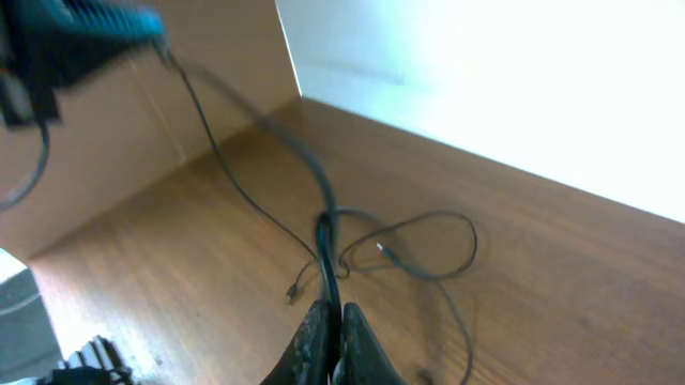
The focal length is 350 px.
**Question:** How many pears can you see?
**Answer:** There are no pears in view.

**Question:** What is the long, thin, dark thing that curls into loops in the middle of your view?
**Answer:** It is a cable.

**Question:** How far back from the lens is pixel x=431, y=47, in cm? Answer in a sentence.
**Answer:** The depth at pixel x=431, y=47 is 69.1 cm.

**Question:** Where along the depth axis is the spot at pixel x=139, y=139, counting from the camera, in cm? Answer in a sentence.
**Answer:** The depth at the spot at pixel x=139, y=139 is 82.6 cm.

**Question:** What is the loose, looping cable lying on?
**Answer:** It is lying on a brown, wood-like surface.

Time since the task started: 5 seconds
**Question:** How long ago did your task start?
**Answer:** 5 seconds ago.

**Question:** Find the depth of pixel x=571, y=87. [cm] Answer in a sentence.
**Answer:** The camera is separated from pixel x=571, y=87 by 55.4 cm.

